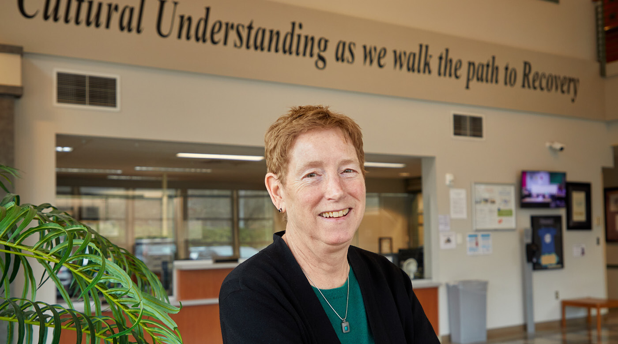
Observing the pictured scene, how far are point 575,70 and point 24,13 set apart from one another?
23.6 feet

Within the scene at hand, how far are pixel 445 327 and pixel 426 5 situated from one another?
3981 mm

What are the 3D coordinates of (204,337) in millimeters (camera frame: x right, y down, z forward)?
(-1044, 1650, 5293)

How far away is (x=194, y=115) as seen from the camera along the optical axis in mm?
5164

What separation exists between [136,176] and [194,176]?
81 cm

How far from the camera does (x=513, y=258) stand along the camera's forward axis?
7109mm

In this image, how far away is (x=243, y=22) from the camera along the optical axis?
5312 mm

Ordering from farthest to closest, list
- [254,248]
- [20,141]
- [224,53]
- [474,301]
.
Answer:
[254,248] → [474,301] → [224,53] → [20,141]

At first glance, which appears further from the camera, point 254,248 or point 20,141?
point 254,248

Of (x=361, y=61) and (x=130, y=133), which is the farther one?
(x=361, y=61)

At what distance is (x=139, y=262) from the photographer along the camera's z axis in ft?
6.66

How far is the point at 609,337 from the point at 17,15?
7.31 meters

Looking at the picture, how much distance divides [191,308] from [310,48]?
2959 mm

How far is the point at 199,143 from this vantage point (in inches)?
205

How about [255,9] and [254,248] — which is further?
[254,248]

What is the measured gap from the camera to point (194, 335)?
5.25 meters

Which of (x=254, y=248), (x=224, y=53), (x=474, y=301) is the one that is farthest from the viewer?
(x=254, y=248)

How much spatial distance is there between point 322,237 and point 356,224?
0.31 feet

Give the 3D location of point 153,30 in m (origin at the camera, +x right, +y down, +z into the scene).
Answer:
(-1.43, -1.30, 4.89)

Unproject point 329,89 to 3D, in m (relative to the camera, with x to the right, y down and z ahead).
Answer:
(0.23, -0.92, 5.93)

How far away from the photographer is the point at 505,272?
23.1ft

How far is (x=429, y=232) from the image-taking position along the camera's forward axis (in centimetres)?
664

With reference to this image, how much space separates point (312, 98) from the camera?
584cm
